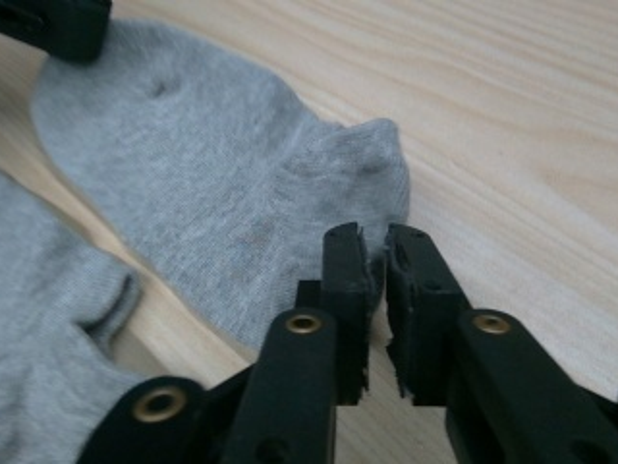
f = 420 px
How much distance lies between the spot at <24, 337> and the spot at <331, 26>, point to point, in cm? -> 16.6 cm
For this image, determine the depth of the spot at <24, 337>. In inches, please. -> 5.0 in
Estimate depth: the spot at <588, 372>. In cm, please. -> 10.6 cm
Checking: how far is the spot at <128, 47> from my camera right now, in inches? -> 6.7 in
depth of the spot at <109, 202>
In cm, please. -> 15.1 cm
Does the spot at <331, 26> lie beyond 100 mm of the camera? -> yes
